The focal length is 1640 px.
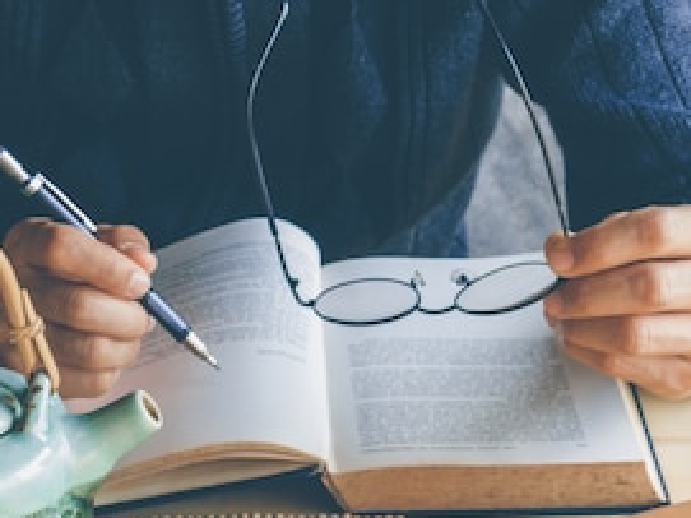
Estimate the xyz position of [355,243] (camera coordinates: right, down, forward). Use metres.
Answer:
(0.01, -0.02, 1.65)

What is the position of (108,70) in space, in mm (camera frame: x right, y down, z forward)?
(-215, -171, 1522)

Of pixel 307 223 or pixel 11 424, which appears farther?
pixel 307 223

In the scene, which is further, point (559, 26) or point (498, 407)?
point (559, 26)

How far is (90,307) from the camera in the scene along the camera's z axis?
1079 mm

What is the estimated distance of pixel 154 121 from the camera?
5.12 feet

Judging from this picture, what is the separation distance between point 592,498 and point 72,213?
1.29ft

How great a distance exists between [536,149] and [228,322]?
93 cm

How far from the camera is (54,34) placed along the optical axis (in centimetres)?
153

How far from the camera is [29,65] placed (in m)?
1.54

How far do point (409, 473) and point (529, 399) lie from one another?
12 cm

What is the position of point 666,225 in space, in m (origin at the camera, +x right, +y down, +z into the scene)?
(0.22, -0.02, 1.10)

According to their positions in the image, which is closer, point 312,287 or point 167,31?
point 312,287

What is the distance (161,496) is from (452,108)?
65cm

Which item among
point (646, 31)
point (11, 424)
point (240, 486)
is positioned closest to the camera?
point (11, 424)

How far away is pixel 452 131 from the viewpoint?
1.62 metres

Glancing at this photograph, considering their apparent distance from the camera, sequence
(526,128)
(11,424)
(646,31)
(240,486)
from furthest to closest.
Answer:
(526,128) > (646,31) > (240,486) > (11,424)

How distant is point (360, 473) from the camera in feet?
3.45

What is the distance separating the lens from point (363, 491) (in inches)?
41.7

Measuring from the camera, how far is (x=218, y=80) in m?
1.53

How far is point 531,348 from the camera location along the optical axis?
1.18 m

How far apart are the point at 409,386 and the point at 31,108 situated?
1.98 feet

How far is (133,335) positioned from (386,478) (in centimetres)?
20
